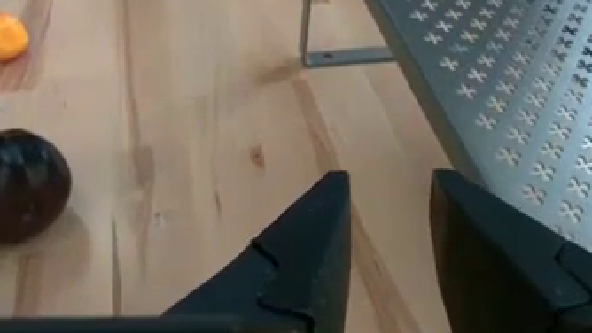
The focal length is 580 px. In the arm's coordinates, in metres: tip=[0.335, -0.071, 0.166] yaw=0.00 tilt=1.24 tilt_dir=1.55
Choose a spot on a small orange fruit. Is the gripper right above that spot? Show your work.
Small orange fruit: pixel (2, 34)
Where the gripper would land: below the picture
Offset right in the picture: about -0.236 m
Offset up in the picture: about 0.257 m
Picture right, in the arm's axes = (cos(yaw), sin(yaw)) = (cos(0.00), sin(0.00)) = (1.000, 0.000)
Picture up, in the arm's axes = (-sin(yaw), cos(yaw)) = (0.000, 1.000)
Move = offset right * picture right + offset up * picture up = -0.236 * (1.000, 0.000) + 0.257 * (0.000, 1.000) = (-0.236, 0.257) m
New position = tip + move = (0.335, -0.071) + (-0.236, 0.257) = (0.099, 0.186) m
Length of the move = sqrt((-0.236)^2 + 0.257^2) = 0.349 m
Lined up (within 0.02 m)? 0.349 >= 0.02, so no
